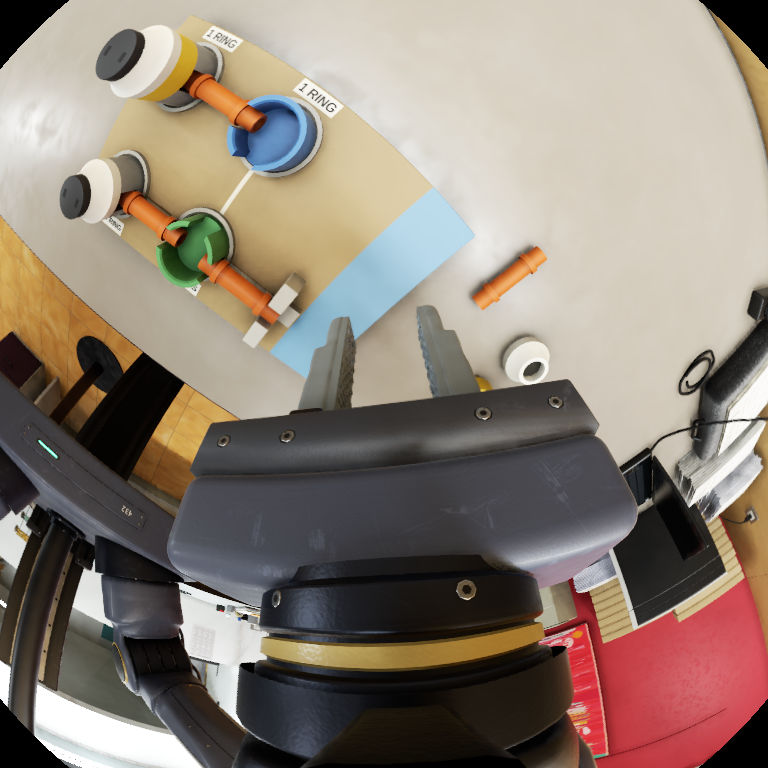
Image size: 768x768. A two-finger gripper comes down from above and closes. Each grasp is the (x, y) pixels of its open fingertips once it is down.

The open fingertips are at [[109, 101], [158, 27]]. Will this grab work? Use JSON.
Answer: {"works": false, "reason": "off_balance"}

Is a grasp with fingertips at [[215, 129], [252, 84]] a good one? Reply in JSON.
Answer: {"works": true}

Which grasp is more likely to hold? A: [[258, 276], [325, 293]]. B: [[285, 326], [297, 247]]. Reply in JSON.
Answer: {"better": "A", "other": "blocked"}

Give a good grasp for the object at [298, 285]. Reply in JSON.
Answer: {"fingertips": [[257, 275], [324, 300]]}

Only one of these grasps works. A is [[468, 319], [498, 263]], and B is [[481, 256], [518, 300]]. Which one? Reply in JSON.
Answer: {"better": "B", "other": "slips"}

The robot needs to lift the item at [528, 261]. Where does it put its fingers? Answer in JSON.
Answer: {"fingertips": [[495, 259], [517, 289]]}

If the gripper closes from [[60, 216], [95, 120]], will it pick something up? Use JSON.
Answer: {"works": false, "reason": "misses"}

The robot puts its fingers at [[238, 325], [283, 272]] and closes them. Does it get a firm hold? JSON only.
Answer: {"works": false, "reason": "off_balance"}

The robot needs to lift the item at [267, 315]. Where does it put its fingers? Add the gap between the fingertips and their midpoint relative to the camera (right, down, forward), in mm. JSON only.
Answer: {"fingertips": [[146, 245], [181, 183]], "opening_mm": 62, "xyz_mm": [-169, -128, 158]}

